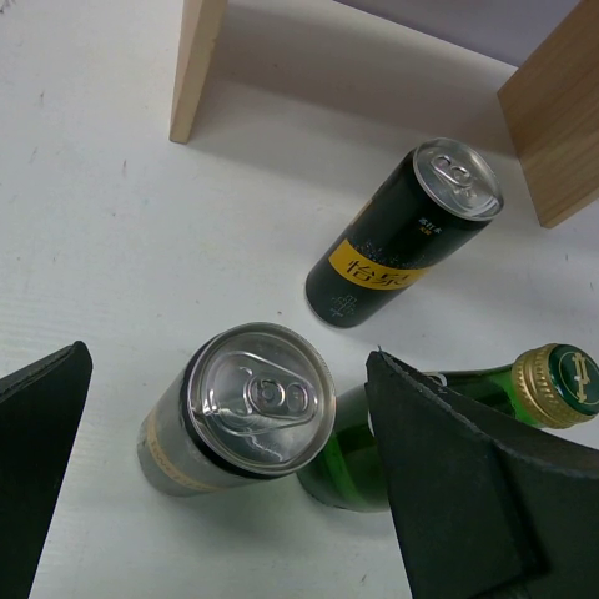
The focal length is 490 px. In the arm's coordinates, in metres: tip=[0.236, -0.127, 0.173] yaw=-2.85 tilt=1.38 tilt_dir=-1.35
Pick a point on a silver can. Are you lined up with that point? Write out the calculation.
Silver can: at (241, 406)
Where the gripper would land if lowered straight down: (207, 381)
Gap right in the image ≈ 0.012 m
Gap up in the image ≈ -0.007 m
Image right, in the arm's axes = (cos(yaw), sin(yaw)) = (cos(-2.85), sin(-2.85)) = (-0.958, -0.287)
Image up, in the arm's axes = (-sin(yaw), cos(yaw)) = (0.287, -0.958)
Move = gap right × image right + gap up × image up = 0.012 × (-0.958, -0.287) + (-0.007) × (0.287, -0.958) = (-0.014, 0.003) m
Goal = tip + move = (0.236, -0.127) + (-0.014, 0.003) = (0.222, -0.124) m
Length of the move = √((-0.014)² + 0.003²) = 0.014 m
Lined up (within 0.02 m)? 0.014 < 0.02, so yes
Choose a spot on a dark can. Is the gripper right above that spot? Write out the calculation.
Dark can: at (403, 237)
Where the gripper would land if lowered straight down: (207, 381)
Gap right in the image ≈ 0.113 m
Gap up in the image ≈ 0.104 m
Image right, in the arm's axes = (cos(yaw), sin(yaw)) = (cos(-2.85), sin(-2.85)) = (-0.958, -0.287)
Image up, in the arm's axes = (-sin(yaw), cos(yaw)) = (0.287, -0.958)
Move = gap right × image right + gap up × image up = 0.113 × (-0.958, -0.287) + 0.104 × (0.287, -0.958) = (-0.078, -0.132) m
Goal = tip + move = (0.236, -0.127) + (-0.078, -0.132) = (0.158, -0.259) m
Length of the move = √((-0.078)² + (-0.132)²) = 0.153 m
Lined up (within 0.02 m)? 0.153 ≥ 0.02, so no
